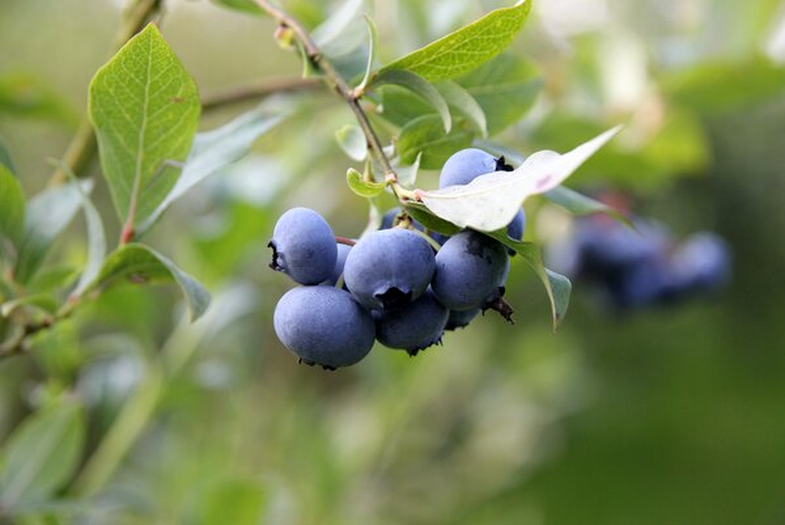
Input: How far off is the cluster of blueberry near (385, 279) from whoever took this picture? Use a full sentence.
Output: The cluster of blueberry near (385, 279) lies at roughly 19.1cm from the camera.
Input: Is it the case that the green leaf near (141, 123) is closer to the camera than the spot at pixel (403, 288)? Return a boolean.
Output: false
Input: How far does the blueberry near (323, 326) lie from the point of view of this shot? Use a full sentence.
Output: The depth of the blueberry near (323, 326) is 19.7cm.
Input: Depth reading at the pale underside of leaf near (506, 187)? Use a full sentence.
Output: The depth at the pale underside of leaf near (506, 187) is 18.5cm.
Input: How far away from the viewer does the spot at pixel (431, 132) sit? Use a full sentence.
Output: The estimated depth of the spot at pixel (431, 132) from the camera is 22.5cm.
